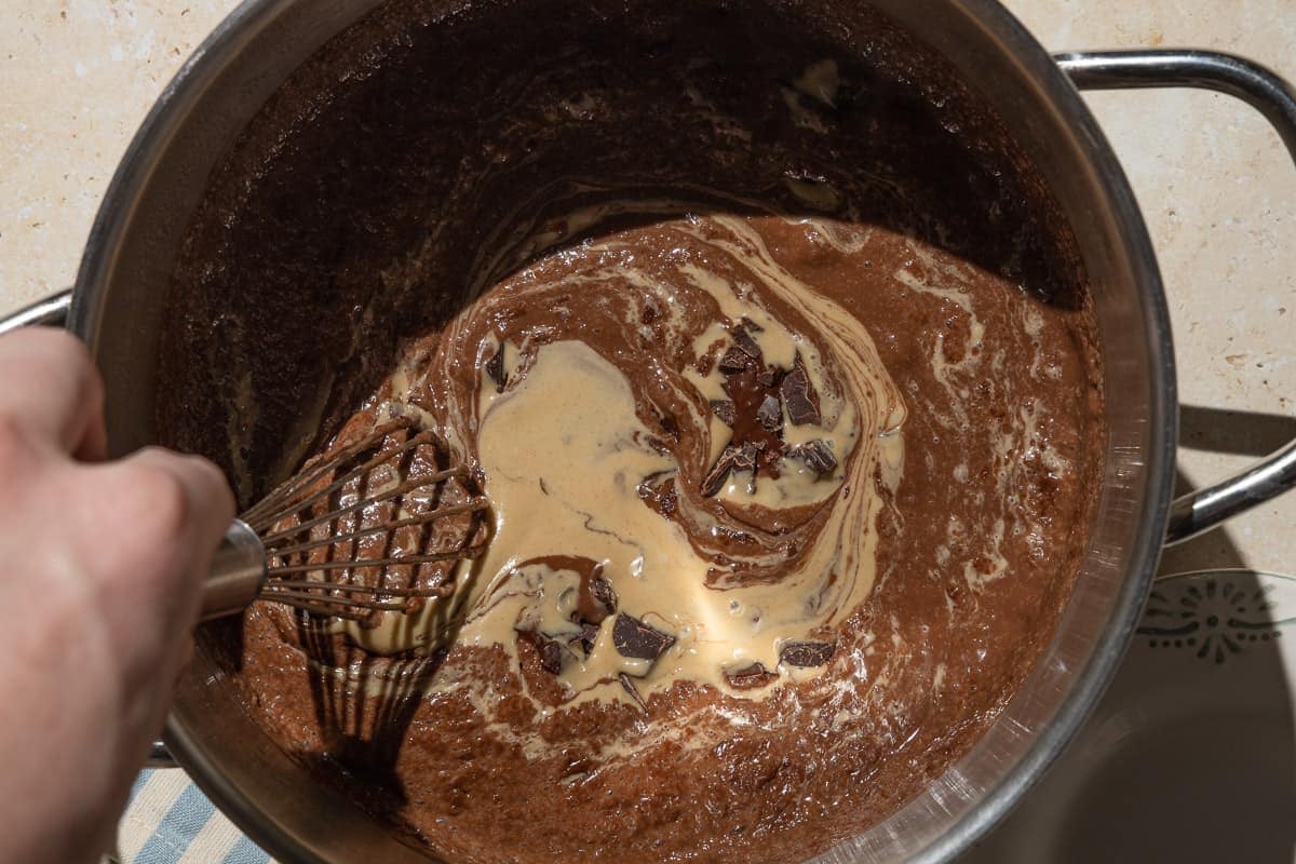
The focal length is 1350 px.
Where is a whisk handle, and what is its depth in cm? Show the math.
Position in the image: (233, 572)
Edges: (218, 617), (248, 527)
Apparent size = sqrt((248 - 218)**2 + (617 - 527)**2) = 95 px
Physical size ~ 1.8 cm
Distance from the camera = focal length * physical size / apparent size = 1350 * 1.8 / 95 = 25.6 cm
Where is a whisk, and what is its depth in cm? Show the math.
Position in the image: (350, 526)
Edges: (205, 589), (474, 485)
Apparent size = sqrt((474 - 205)**2 + (589 - 485)**2) = 288 px
Physical size ~ 7.2 cm
Distance from the camera = focal length * physical size / apparent size = 1350 * 7.2 / 288 = 33.8 cm
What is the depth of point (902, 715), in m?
0.327
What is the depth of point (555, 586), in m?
0.344
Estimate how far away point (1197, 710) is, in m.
0.329
